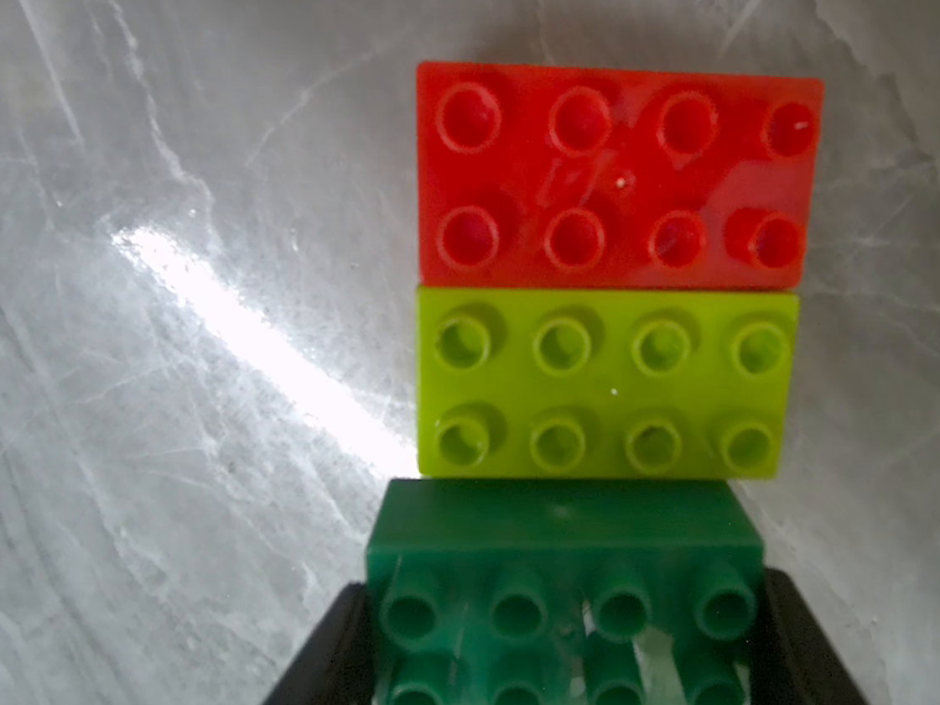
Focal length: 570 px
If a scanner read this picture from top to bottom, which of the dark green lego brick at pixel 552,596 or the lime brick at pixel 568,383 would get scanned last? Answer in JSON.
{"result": "the dark green lego brick"}
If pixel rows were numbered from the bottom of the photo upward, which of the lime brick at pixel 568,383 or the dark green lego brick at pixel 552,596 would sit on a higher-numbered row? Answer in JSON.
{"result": "the lime brick"}
